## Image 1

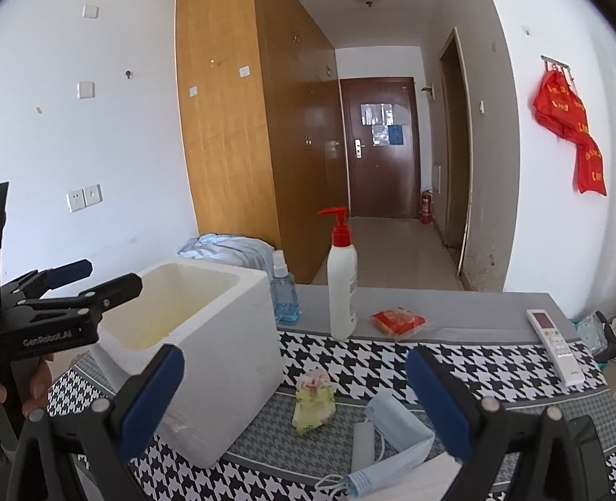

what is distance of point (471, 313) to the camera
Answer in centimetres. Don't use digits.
forty-two centimetres
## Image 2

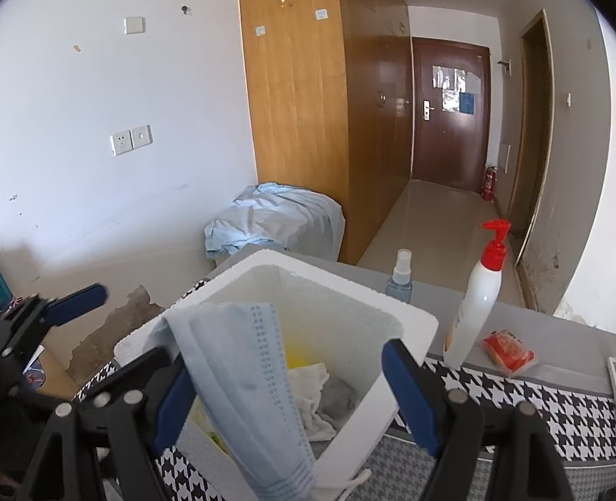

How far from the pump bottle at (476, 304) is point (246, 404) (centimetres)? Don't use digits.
twenty-seven centimetres
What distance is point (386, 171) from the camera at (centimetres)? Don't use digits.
two hundred nine centimetres
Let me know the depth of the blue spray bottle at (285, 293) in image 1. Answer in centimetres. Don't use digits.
forty-four centimetres
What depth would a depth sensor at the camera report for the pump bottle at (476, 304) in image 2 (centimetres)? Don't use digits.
twenty-five centimetres
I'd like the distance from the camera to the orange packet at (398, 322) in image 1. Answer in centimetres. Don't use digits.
thirty-nine centimetres
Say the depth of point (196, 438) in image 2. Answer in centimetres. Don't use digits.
eleven centimetres
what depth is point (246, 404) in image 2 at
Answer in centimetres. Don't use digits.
nine centimetres
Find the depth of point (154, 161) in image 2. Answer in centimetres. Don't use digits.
ninety-seven centimetres
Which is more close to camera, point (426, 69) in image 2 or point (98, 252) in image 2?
point (98, 252) in image 2
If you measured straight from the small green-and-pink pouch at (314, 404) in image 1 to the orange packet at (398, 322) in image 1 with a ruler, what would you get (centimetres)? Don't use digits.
twenty centimetres
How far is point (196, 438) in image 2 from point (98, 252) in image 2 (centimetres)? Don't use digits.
one hundred five centimetres
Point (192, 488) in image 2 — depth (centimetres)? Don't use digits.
eighteen centimetres
